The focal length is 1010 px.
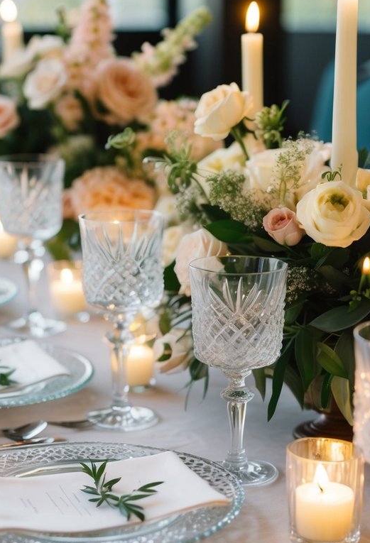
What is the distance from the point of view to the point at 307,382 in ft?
3.62

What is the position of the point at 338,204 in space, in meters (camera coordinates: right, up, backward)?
(0.17, 0.07, -1.10)

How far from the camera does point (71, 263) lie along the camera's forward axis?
5.90 ft

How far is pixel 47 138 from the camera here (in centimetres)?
223

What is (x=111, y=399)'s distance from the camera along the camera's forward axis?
1341 millimetres

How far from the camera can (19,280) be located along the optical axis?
197 cm

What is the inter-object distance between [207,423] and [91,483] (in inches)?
11.6

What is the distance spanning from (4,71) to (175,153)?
40.9 inches

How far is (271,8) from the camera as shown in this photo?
5.72 meters

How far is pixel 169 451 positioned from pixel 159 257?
0.95ft

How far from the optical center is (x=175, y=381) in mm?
1437

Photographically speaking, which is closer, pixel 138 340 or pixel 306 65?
pixel 138 340

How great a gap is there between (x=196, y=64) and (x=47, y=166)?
4672 millimetres

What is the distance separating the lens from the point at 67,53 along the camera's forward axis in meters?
2.13

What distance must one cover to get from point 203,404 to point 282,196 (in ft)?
1.01

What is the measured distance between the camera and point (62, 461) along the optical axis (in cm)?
107

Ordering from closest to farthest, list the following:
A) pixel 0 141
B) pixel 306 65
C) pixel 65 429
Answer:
pixel 65 429
pixel 0 141
pixel 306 65

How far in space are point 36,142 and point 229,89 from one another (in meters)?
1.01

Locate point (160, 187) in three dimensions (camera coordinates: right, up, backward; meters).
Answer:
(-0.05, 0.16, -1.96)

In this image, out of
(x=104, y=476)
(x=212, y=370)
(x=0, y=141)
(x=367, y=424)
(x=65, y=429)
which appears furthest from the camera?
(x=0, y=141)

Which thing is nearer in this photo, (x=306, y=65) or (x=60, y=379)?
(x=60, y=379)

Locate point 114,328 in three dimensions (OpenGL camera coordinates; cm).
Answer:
(-9, -7, -129)

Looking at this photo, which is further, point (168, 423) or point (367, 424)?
point (168, 423)
